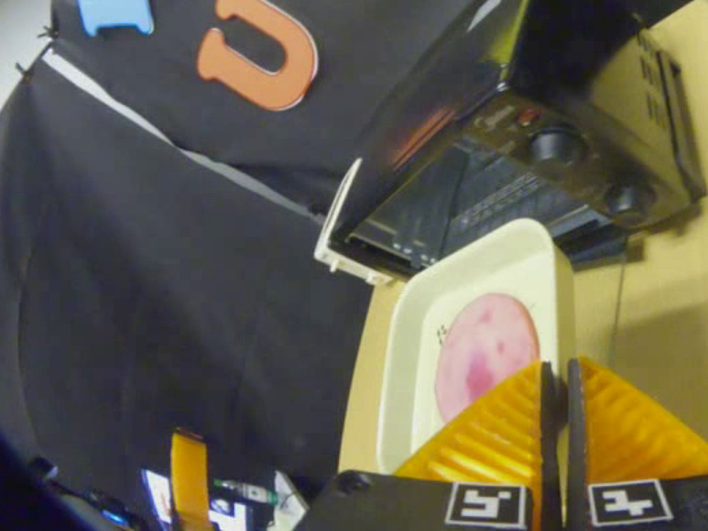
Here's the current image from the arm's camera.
Input: From this vantage point, how far off is the point at x=357, y=252 (cm)? Number only.
Output: 52.5
Input: Estimate the distance between the camera and the point at x=678, y=128. Give it in cm. Number only.
Output: 25.8
Input: depth from camera for the point at x=696, y=398
Give it in cm. Number only.
Output: 21.4
